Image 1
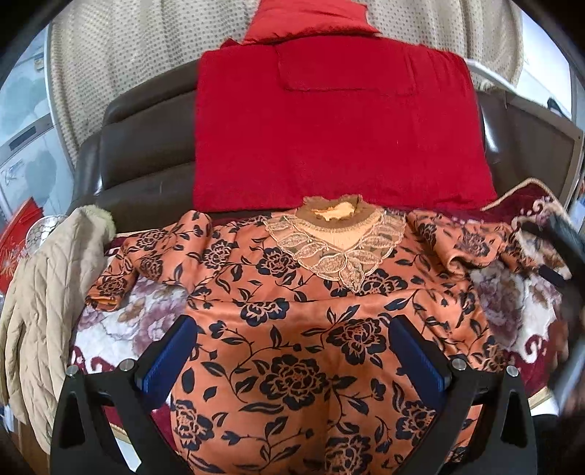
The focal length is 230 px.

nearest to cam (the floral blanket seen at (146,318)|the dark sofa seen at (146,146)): floral blanket
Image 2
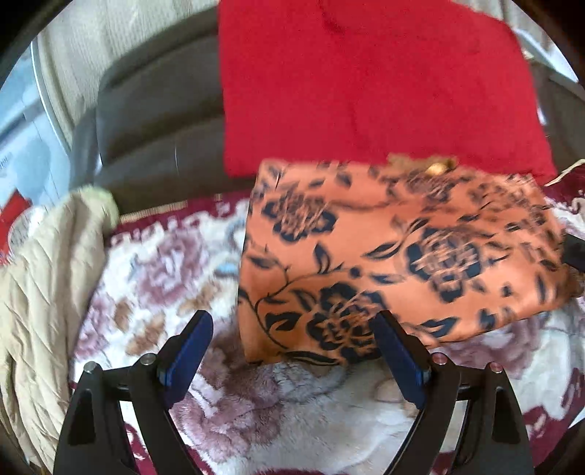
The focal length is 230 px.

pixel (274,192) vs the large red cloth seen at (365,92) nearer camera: pixel (274,192)
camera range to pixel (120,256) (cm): 32
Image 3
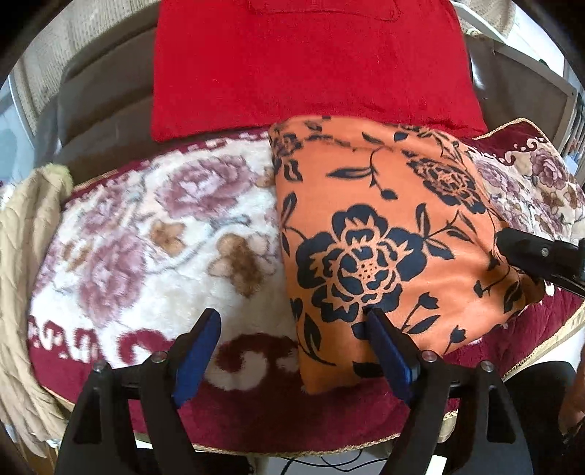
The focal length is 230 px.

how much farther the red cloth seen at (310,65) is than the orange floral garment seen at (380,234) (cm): 23
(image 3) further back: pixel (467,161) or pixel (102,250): pixel (102,250)
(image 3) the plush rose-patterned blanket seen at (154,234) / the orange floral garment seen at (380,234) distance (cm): 23
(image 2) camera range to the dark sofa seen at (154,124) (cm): 40
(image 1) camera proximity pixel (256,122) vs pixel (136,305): pixel (136,305)
